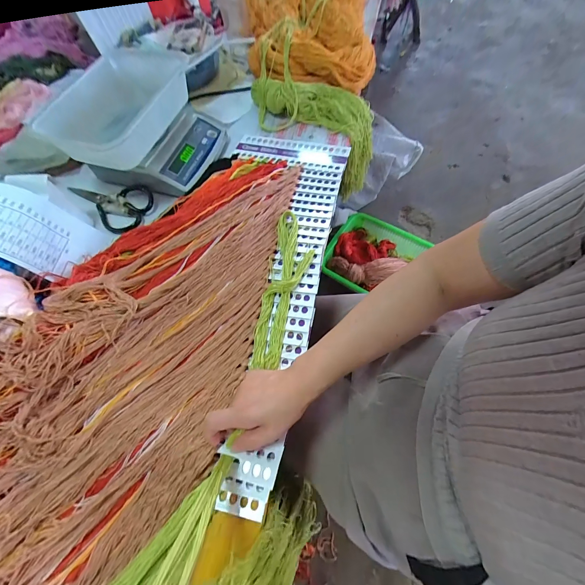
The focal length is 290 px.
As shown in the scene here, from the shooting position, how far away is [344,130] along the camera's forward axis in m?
0.609

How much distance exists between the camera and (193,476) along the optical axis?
0.349m

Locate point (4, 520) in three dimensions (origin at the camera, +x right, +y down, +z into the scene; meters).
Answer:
(-0.309, 0.245, 0.311)

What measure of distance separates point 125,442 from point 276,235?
36.6 centimetres

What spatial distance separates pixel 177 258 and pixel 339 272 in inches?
27.08

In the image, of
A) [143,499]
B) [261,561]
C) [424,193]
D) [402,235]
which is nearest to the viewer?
[261,561]

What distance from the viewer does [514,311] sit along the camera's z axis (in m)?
0.243

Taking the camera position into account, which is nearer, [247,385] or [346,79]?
[247,385]

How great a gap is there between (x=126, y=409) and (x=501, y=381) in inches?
16.27

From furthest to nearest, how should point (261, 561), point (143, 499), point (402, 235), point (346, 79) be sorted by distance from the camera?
point (402, 235)
point (346, 79)
point (143, 499)
point (261, 561)

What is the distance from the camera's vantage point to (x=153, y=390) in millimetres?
385

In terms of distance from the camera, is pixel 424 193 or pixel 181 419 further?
pixel 424 193

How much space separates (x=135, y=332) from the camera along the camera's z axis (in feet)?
1.369

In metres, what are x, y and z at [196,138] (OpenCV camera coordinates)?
(-0.198, -0.318, 0.598)

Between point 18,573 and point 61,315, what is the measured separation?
0.915 ft

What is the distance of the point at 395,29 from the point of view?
193.4 centimetres

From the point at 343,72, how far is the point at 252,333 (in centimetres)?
59.9

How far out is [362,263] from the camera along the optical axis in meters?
1.088

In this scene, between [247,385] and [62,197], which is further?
[62,197]

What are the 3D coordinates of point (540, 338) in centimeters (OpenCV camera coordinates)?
(18.4, 3.4, 21.5)

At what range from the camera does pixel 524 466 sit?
203 millimetres

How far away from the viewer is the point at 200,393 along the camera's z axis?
39.3 centimetres

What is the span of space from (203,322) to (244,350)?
7.4 cm
